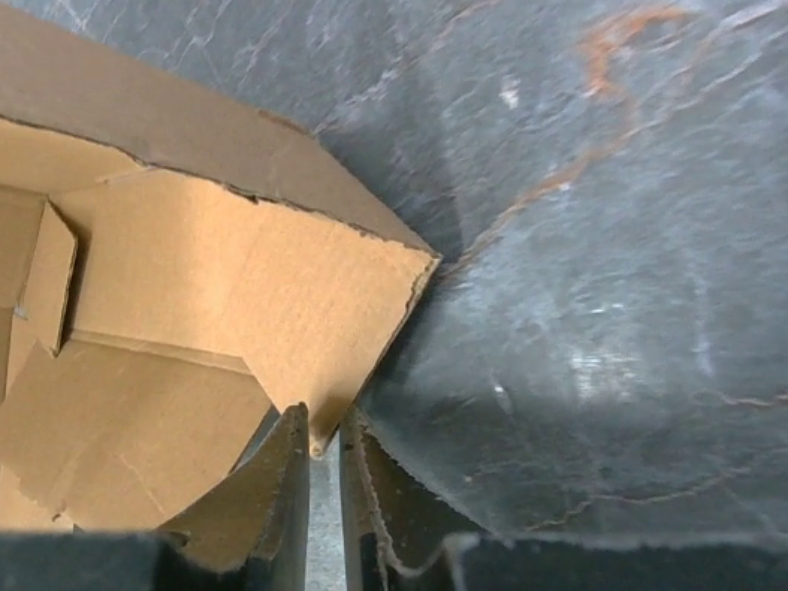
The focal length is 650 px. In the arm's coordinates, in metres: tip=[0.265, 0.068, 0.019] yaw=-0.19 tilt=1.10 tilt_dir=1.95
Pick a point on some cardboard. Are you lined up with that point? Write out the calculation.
Cardboard: pixel (5, 216)
Spot straight below the gripper: (360, 412)
Error right in the picture ≈ -0.197 m
Error up in the picture ≈ 0.067 m
Picture right, in the arm's axes = (cos(yaw), sin(yaw)) = (cos(-0.19), sin(-0.19)) = (0.982, -0.189)
Picture up, in the arm's axes = (-sin(yaw), cos(yaw)) = (0.189, 0.982)
Move = error right * picture right + error up * picture up = -0.197 * (0.982, -0.189) + 0.067 * (0.189, 0.982) = (-0.181, 0.103) m
Goal = tip + move = (0.265, 0.068) + (-0.181, 0.103) = (0.084, 0.171) m
Length of the move = sqrt((-0.181)^2 + 0.103^2) = 0.208 m
Lined up (within 0.02 m)? 0.208 >= 0.02, so no
